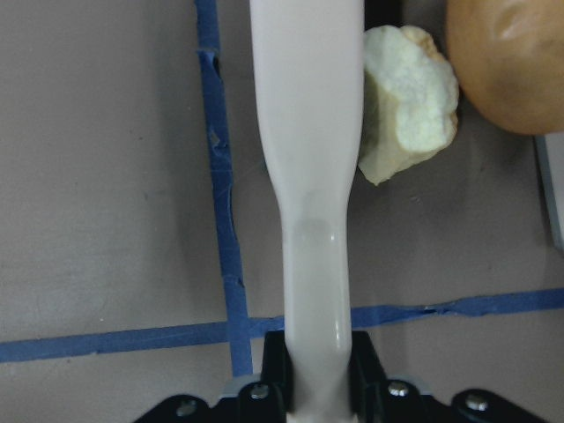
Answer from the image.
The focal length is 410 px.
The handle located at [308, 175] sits 0.140 m from the camera.
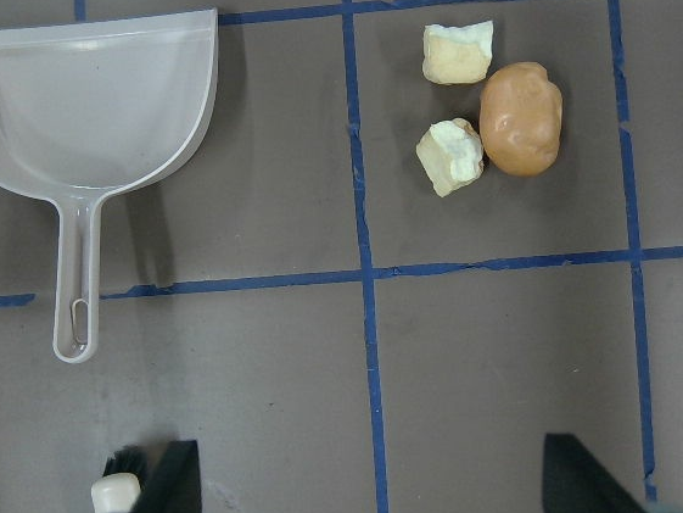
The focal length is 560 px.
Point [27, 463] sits 0.509 m from the camera.
